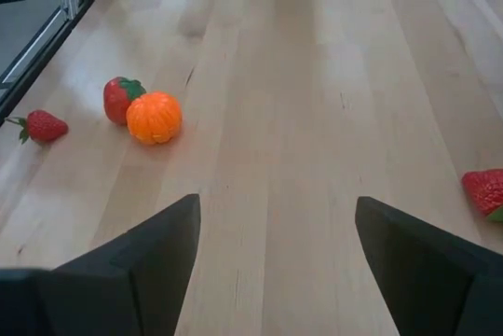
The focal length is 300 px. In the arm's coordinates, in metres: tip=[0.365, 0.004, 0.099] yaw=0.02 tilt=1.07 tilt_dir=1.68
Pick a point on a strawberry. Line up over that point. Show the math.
Strawberry: at (499, 188)
Going straight down, the gripper lands at: (295, 306)
Error right in the image: about 0.137 m
Error up in the image: about 0.056 m
Image right, in the arm's axes = (cos(yaw), sin(yaw)) = (cos(0.02), sin(0.02)) = (1.000, 0.020)
Image up, in the arm's axes = (-sin(yaw), cos(yaw)) = (-0.020, 1.000)
Move = error right * image right + error up * image up = 0.137 * (1.000, 0.020) + 0.056 * (-0.020, 1.000) = (0.136, 0.059) m
Target = tip + move = (0.365, 0.004) + (0.136, 0.059) = (0.501, 0.063) m
Distance to move = sqrt(0.136^2 + 0.059^2) = 0.148 m
Lined up before moving (within 0.02 m)? 0.148 >= 0.02, so no
